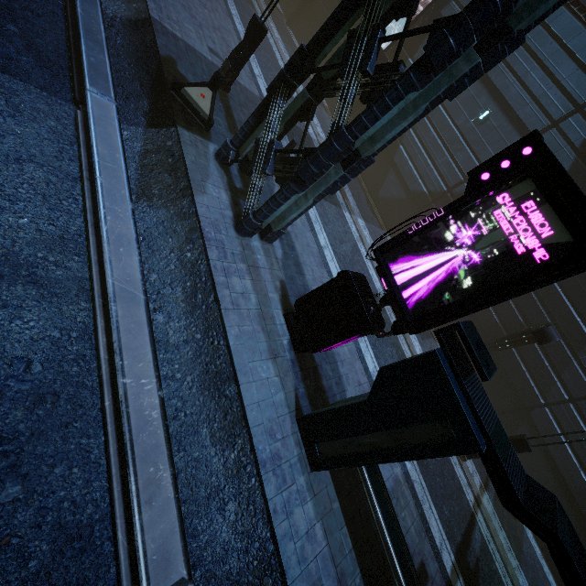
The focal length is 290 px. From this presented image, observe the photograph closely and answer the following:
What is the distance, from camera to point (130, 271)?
5684 millimetres

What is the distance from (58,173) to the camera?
6.28 metres

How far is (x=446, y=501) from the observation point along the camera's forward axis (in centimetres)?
965

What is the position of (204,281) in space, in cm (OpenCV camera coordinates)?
(-203, -26, 673)

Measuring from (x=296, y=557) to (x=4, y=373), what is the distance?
18.4 feet

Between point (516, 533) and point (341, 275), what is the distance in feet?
49.3

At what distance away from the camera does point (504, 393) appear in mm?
14992

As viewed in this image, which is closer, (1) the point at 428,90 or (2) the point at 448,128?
(1) the point at 428,90

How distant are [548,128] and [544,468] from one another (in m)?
16.4

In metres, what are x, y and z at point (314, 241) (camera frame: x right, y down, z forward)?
(0.81, -1.96, 11.09)

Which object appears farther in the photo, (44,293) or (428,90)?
(428,90)

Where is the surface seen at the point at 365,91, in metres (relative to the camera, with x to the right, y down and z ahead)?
(1.69, -4.70, 6.82)

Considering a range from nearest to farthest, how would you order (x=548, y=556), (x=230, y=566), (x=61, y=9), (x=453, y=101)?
(x=230, y=566), (x=61, y=9), (x=548, y=556), (x=453, y=101)

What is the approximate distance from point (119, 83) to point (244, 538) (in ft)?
38.9

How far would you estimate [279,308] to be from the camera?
7.87m

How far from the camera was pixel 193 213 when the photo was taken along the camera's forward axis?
7305mm

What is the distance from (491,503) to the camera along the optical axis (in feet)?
39.8

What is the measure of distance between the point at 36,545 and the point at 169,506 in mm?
1626

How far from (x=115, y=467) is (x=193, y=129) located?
28.1ft

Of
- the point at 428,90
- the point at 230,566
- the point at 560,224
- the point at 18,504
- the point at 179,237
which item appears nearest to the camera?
the point at 18,504

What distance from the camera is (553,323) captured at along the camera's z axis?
45.7 ft

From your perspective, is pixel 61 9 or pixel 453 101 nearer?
pixel 61 9

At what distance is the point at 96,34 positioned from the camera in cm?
798
